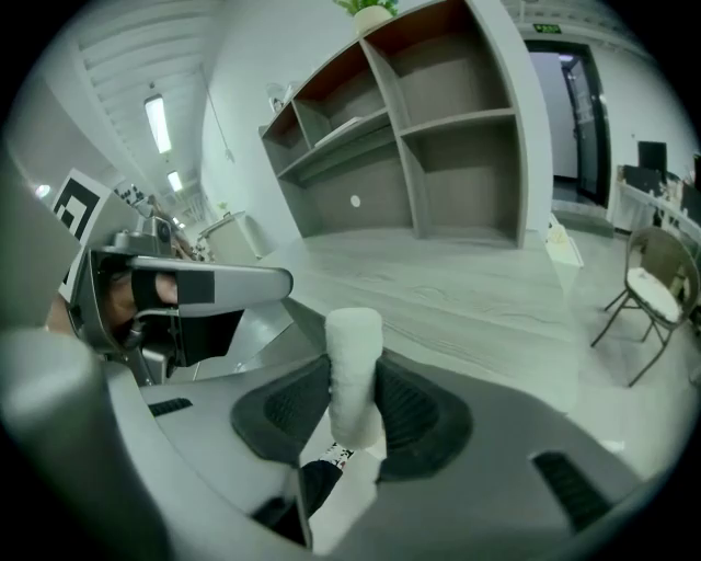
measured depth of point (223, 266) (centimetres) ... 8.1
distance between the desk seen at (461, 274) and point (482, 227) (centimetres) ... 24.1
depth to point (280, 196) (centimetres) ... 96.3
